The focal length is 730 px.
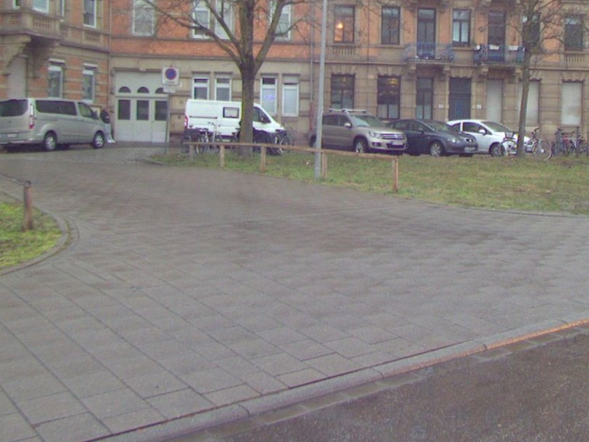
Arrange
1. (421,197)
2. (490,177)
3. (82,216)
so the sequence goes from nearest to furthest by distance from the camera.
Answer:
1. (82,216)
2. (421,197)
3. (490,177)

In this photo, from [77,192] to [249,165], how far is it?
264 inches

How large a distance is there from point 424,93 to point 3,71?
20826 mm

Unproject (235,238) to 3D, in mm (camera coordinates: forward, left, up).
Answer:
(8528, 677, -182)

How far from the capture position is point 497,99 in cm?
3863

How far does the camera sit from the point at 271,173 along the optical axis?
54.9ft

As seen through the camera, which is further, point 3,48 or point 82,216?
point 3,48

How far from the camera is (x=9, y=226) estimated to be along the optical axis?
29.2ft

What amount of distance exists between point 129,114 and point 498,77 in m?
19.7

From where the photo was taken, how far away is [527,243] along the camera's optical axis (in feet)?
28.4

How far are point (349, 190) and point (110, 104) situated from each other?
26.1m

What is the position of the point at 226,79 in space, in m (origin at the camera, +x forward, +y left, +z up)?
(37.47, 3.55, 7.13)

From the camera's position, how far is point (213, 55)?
36.8 m

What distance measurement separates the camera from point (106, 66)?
119ft

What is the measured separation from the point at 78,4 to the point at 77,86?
12.3ft

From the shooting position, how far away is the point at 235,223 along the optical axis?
9.65m

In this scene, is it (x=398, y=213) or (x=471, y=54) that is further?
(x=471, y=54)

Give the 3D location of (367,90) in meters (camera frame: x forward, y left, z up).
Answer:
(37.74, -3.89, 6.62)

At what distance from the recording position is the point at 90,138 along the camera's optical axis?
29.4 meters

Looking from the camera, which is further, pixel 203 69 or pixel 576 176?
pixel 203 69

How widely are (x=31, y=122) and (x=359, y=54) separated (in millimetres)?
17673

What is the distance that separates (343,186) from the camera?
14.1 meters

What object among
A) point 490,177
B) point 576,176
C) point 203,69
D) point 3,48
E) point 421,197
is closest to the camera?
point 421,197
